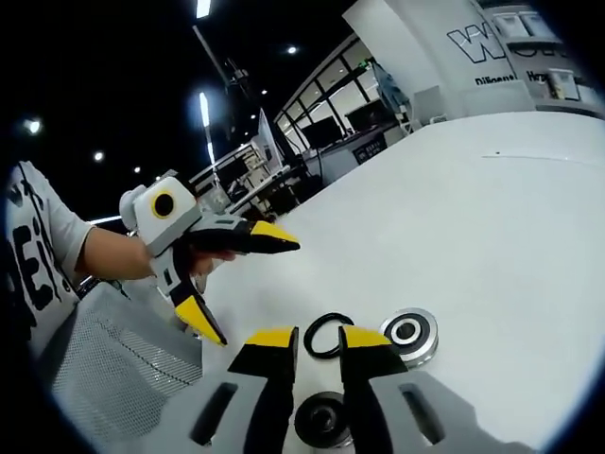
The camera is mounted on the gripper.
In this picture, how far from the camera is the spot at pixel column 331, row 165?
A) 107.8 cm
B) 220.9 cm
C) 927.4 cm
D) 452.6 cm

B) 220.9 cm

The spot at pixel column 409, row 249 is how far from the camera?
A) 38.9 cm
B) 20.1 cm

B) 20.1 cm

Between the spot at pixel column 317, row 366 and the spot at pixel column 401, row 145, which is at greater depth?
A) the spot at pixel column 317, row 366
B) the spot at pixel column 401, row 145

B) the spot at pixel column 401, row 145

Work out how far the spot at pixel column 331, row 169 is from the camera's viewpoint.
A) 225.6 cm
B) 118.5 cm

A) 225.6 cm

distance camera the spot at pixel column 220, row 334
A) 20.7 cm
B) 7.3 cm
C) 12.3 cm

C) 12.3 cm

